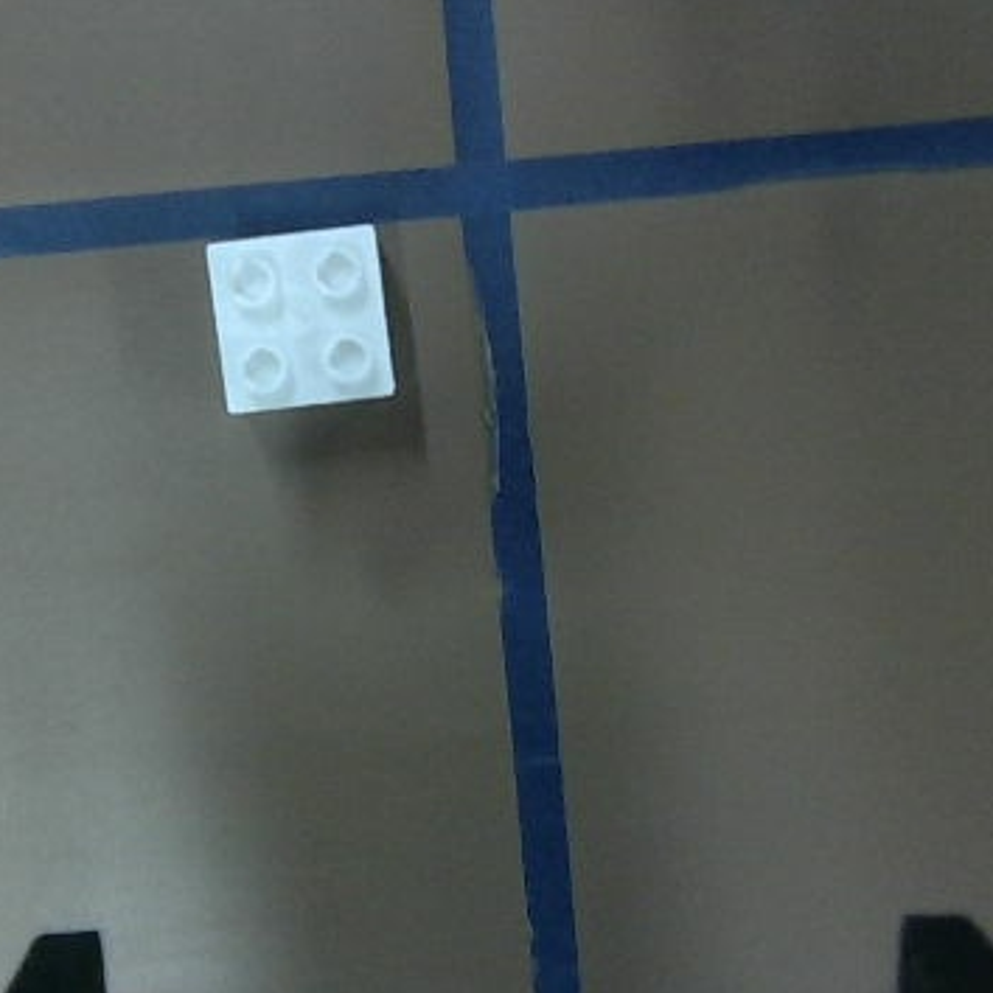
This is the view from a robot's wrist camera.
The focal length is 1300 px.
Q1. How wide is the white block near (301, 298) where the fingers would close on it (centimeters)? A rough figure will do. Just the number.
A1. 3

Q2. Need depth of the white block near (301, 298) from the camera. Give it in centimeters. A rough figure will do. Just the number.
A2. 24

